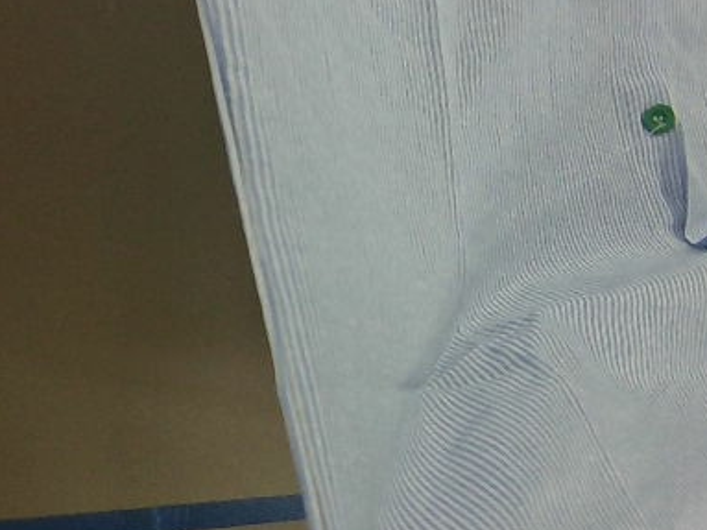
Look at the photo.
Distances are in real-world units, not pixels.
d(the spot at pixel (196, 370), the spot at pixel (246, 381)) ... 2.0 cm.
the spot at pixel (233, 529) depth ... 30.4 cm.
the spot at pixel (246, 381) z-depth ... 30.1 cm.
camera depth of the spot at pixel (196, 370) ... 29.0 cm.
the spot at pixel (80, 228) depth estimate ... 26.4 cm.
the spot at pixel (135, 493) distance from viewpoint ... 28.2 cm.
